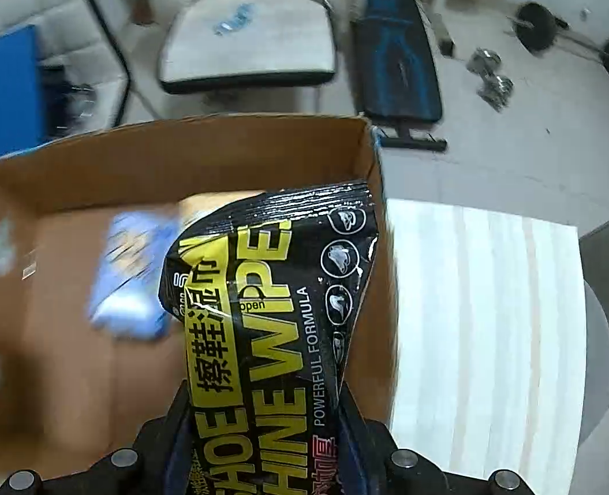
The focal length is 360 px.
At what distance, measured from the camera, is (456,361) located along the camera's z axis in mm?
337

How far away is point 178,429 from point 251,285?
4.2 cm

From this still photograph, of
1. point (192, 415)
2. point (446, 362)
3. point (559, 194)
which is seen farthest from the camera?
point (559, 194)

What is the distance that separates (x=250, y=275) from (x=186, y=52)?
3.117 feet

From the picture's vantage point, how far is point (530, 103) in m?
1.339

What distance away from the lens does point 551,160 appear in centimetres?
125.1

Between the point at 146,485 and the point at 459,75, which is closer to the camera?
the point at 146,485

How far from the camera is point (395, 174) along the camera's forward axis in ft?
3.830

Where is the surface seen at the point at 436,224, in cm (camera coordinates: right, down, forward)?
(14.7, -2.8, 38.1)

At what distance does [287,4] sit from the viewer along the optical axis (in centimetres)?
88.9

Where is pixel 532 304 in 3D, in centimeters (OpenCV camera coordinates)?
(27.5, 5.6, 36.0)

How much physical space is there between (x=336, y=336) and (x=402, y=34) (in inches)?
60.49

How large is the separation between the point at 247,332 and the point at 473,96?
1581mm

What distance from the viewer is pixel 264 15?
86.9 cm

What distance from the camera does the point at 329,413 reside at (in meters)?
0.090

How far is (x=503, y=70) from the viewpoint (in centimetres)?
138.8

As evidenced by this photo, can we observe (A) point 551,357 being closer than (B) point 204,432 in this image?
No

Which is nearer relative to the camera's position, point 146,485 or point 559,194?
point 146,485

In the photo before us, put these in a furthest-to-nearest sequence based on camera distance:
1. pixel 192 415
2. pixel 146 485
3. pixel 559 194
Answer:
pixel 559 194, pixel 192 415, pixel 146 485

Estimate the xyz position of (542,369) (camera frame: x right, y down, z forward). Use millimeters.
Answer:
(290, 130, 338)

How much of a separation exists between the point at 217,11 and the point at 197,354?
1.103 m

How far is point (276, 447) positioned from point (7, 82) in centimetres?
93.5

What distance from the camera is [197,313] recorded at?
0.288ft
